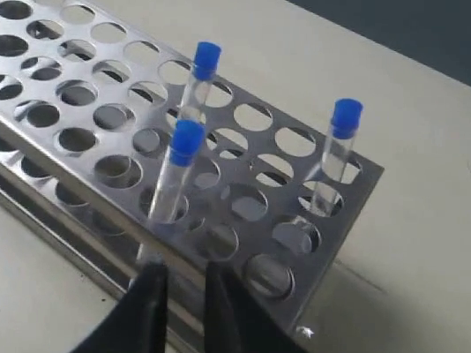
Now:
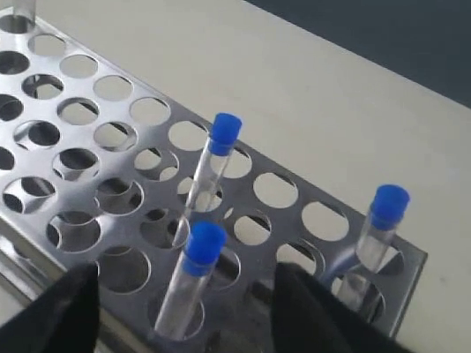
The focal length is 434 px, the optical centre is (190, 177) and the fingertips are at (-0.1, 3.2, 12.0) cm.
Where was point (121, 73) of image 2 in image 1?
[116, 21]
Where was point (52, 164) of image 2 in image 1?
[55, 91]
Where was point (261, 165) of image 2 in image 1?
[241, 97]
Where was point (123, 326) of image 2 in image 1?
[120, 214]
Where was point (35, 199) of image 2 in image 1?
[41, 117]
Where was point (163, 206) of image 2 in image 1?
[154, 127]
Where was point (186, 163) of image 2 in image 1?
[174, 95]
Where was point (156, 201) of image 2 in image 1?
[148, 123]
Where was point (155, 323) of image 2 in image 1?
[149, 212]
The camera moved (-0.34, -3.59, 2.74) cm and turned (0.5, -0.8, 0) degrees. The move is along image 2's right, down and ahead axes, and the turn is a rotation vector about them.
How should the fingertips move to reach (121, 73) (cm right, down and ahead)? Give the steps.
Match in image 1: (116, 21)
Lens distortion: small
Corrected for the turn = (116, 21) rotated by (-0.5, 0.8, 0) degrees = (122, 26)
Disparity in y = 26 - 73 = -47 px
Pixels from centre = 26 - 177 = -151 px
Depth = (focal length * move down - pixels from centre * move ahead) / disparity = (434 * (-3.59) - (-151) * 2.74) / (-47) = (-1558.06 - (-413.74)) / (-47) = -1144.32 / (-47) = 24.3 cm
Right of the camera = (x - centre x) * depth / focal length = (121 - 190) * 24.3 / 434 = -3.9 cm
Down from the camera = (y - centre y) * depth / focal length = (73 - 177) * 24.3 / 434 = -5.8 cm
From the fingertips = (right, down, depth) - fingertips = (-3.9, -5.8, 24.3) - (-0.1, 3.2, 12.0) = (-3.8, -9.0, 12.3) cm
Between the fingers? no
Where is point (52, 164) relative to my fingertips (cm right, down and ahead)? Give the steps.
Match in image 1: (55, 91)
Lens distortion: small
Corrected for the turn = (55, 91) rotated by (-0.5, 0.8, 0) degrees = (62, 95)
Disparity in y = 95 - 164 = -69 px
Pixels from centre = 95 - 177 = -82 px
Depth = (focal length * move down - pixels from centre * move ahead) / disparity = (434 * (-3.59) - (-82) * 2.74) / (-69) = (-1558.06 - (-224.68)) / (-69) = -1333.38 / (-69) = 19.3 cm
Right of the camera = (x - centre x) * depth / focal length = (52 - 190) * 19.3 / 434 = -6.1 cm
Down from the camera = (y - centre y) * depth / focal length = (164 - 177) * 19.3 / 434 = -0.6 cm
From the fingertips = (right, down, depth) - fingertips = (-6.1, -0.6, 19.3) - (-0.1, 3.2, 12.0) = (-6.0, -3.8, 7.3) cm
Between the fingers? no
